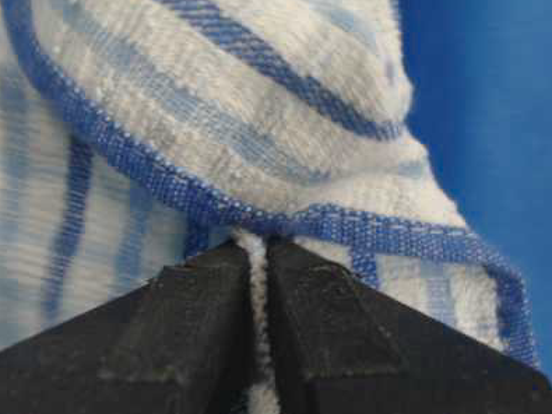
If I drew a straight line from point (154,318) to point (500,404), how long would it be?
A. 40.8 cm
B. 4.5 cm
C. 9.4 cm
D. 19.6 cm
B
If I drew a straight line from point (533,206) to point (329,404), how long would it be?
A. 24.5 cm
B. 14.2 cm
B
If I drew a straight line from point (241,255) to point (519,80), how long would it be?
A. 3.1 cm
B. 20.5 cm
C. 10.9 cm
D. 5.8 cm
C
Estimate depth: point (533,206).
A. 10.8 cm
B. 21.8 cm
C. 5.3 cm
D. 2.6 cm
B
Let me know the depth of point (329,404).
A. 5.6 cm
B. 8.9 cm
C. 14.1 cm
B
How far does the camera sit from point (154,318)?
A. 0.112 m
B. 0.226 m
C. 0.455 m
A
